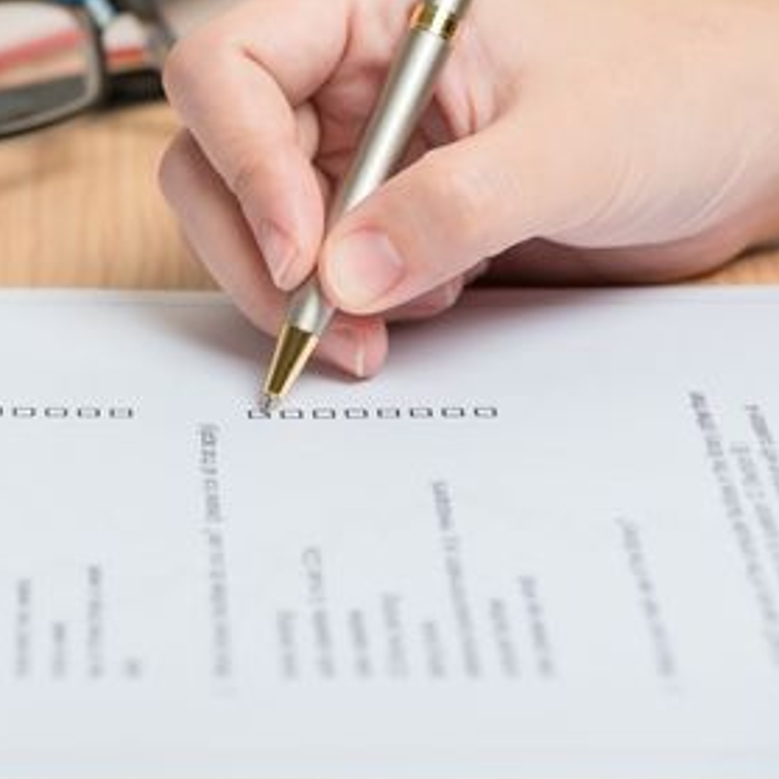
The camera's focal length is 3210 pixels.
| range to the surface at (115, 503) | 54.9 cm |
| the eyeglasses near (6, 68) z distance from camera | 68.4 cm |
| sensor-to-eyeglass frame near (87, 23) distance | 67.9 cm |
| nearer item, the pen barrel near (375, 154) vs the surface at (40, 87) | The pen barrel near (375, 154) |
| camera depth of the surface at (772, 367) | 58.3 cm |
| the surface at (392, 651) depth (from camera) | 51.9 cm |
